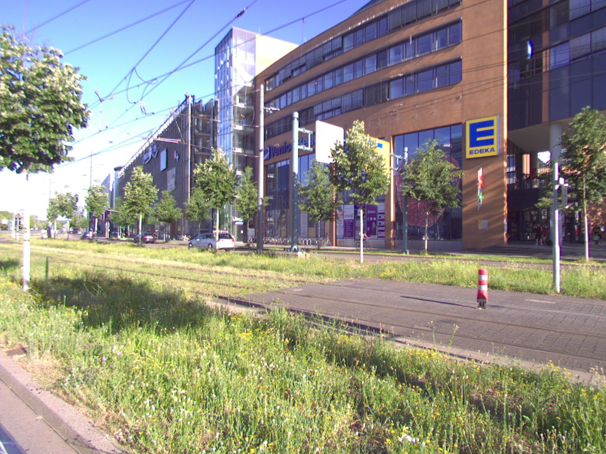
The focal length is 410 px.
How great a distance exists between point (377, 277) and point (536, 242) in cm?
2593

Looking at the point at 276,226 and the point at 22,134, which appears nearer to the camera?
the point at 22,134

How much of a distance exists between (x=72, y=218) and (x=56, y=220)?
10.9 m

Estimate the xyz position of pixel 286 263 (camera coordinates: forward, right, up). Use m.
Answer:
(18.12, -0.71, -1.56)

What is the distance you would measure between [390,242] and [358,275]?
2416cm

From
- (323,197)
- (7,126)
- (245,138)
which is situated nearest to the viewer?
(7,126)

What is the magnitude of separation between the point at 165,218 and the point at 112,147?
102 feet

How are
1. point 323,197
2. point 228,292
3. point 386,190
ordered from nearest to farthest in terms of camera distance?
point 228,292 → point 386,190 → point 323,197

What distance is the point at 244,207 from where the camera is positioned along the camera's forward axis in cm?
4181

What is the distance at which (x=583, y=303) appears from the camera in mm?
9450

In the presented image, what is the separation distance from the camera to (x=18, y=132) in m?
8.57

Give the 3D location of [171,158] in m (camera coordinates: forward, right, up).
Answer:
(79.15, -24.91, 12.72)

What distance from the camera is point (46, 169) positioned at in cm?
880

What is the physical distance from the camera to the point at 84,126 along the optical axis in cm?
980

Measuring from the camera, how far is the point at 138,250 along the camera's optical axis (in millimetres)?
29726

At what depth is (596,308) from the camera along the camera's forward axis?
339 inches

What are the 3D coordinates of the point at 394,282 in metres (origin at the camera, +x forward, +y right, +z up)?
(13.32, 2.98, -1.77)

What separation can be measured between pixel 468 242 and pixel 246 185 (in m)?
21.9

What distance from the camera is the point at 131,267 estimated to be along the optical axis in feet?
65.0

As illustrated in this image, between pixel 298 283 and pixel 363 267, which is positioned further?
pixel 363 267

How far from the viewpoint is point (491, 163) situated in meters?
31.6

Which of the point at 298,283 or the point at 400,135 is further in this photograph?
the point at 400,135

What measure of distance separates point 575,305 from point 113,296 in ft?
34.0
